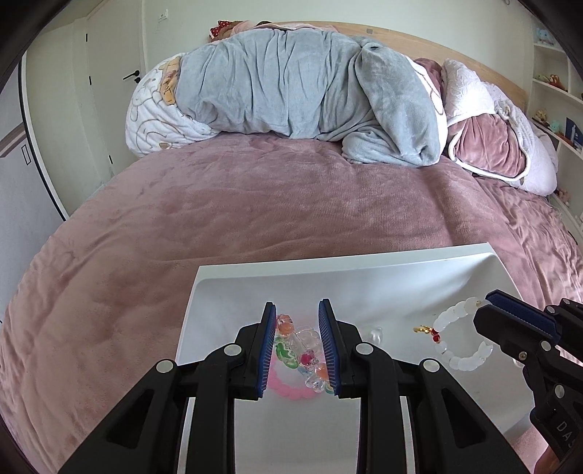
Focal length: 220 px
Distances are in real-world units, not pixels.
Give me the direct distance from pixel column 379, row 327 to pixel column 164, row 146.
31.6 in
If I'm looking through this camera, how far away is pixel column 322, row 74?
19.6 in
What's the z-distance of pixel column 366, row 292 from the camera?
7.4 in
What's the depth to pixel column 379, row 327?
8.9 in
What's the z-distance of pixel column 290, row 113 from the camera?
23.0 in
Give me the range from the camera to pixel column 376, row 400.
2.1 in
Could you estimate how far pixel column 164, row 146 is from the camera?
24.2 in
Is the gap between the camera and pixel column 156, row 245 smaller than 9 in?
No
